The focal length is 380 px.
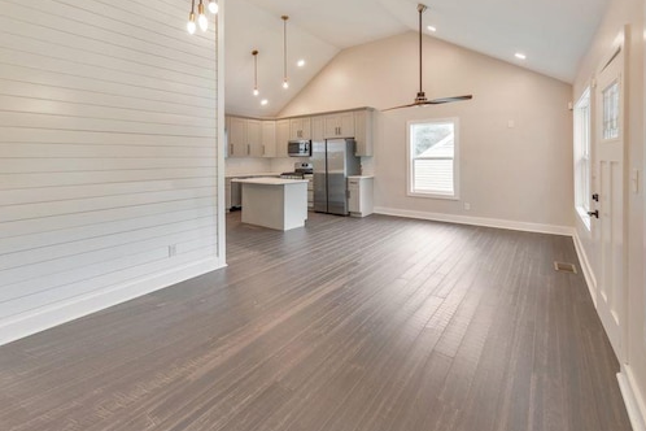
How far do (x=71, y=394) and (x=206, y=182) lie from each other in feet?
8.40

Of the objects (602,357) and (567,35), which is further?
(567,35)

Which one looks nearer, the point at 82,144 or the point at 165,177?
the point at 82,144

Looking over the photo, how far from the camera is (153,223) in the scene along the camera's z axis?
12.0 feet

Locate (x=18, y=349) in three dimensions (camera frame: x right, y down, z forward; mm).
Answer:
(-2086, 920, 2483)

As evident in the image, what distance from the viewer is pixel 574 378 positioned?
217 cm

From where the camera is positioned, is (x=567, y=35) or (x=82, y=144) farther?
(x=567, y=35)

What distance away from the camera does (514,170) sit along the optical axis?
22.4ft

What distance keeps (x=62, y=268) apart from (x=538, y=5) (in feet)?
15.4

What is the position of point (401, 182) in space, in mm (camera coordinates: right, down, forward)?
(1683, -706, 8256)

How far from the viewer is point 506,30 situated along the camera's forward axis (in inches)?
185

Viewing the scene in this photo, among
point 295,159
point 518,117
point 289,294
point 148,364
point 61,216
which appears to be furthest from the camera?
point 295,159

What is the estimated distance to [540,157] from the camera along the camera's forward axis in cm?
654

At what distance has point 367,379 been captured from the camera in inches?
85.1

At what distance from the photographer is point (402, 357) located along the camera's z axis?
2.41 meters

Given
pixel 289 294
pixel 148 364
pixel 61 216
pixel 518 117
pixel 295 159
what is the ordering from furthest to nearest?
1. pixel 295 159
2. pixel 518 117
3. pixel 289 294
4. pixel 61 216
5. pixel 148 364

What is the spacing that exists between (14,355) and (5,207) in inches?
40.0

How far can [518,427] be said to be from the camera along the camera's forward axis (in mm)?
1765

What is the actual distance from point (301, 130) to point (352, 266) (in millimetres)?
5665

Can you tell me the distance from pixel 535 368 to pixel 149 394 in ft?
7.37

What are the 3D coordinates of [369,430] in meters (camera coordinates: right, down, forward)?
(0.21, 1.01, 1.74)

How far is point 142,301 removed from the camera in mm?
3379

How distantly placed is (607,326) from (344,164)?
6.17m
